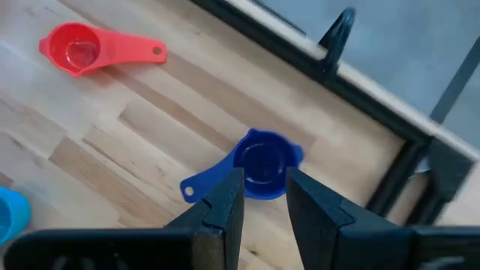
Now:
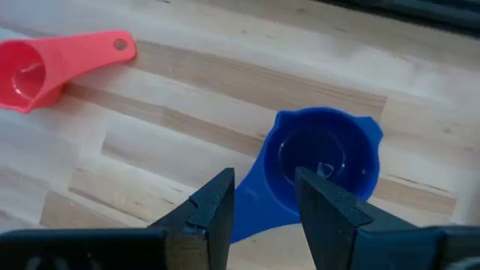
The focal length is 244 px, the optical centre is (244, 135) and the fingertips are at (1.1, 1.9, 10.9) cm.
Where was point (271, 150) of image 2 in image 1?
[239, 151]
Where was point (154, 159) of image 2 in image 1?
[157, 135]
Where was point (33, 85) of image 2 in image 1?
[80, 57]
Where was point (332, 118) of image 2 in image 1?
[280, 140]
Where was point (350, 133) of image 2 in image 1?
[288, 153]
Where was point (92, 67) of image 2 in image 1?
[132, 61]
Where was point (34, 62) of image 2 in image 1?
[87, 41]
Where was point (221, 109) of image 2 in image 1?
[213, 115]
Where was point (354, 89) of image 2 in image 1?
[298, 127]
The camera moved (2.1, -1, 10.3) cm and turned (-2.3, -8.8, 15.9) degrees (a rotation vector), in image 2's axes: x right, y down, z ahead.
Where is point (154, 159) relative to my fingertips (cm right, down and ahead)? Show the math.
In image 1: (157, 135)
Lens distortion: small
Without the rotation = (157, 135) rotated by (2.3, 8.8, -15.9) degrees = (199, 143)
Disparity in x = 199 - 154 = 45 px
Pixels from centre = 199 - 244 = -45 px
Depth = (focal length × move right - pixels from centre × move ahead) / disparity = (244 × 2.1 - (-45) × 10.3) / 45 = (512.4 - (-463.5)) / 45 = 975.9 / 45 = 21.7 cm
Right of the camera = (x - centre x) × depth / focal length = (154 - 244) × 21.7 / 244 = -8.0 cm
Down from the camera = (y - centre y) × depth / focal length = (159 - 135) × 21.7 / 244 = 2.1 cm
From the fingertips = (right, down, depth) - fingertips = (-8.0, 2.1, 21.7) - (1.1, 1.9, 10.9) = (-9.1, 0.2, 10.8) cm
Would closing now pinch that exact spot? no
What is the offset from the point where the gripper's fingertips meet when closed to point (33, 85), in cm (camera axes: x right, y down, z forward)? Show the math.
In image 1: (80, 57)
Lens distortion: small
Without the rotation = (80, 57) rotated by (2.3, 8.8, -15.9) degrees = (113, 93)
Disparity in x = 113 - 33 = 80 px
Pixels from centre = 113 - 244 = -131 px
Depth = (focal length × move right - pixels from centre × move ahead) / disparity = (244 × 2.1 - (-131) × 10.3) / 80 = (512.4 - (-1349.3)) / 80 = 1861.7 / 80 = 23.3 cm
Right of the camera ≈ -20.5 cm
Down from the camera ≈ -4.8 cm
From the fingertips = (right, down, depth) - fingertips = (-20.5, -4.8, 23.3) - (1.1, 1.9, 10.9) = (-21.6, -6.7, 12.4) cm
Would closing now pinch that exact spot? no
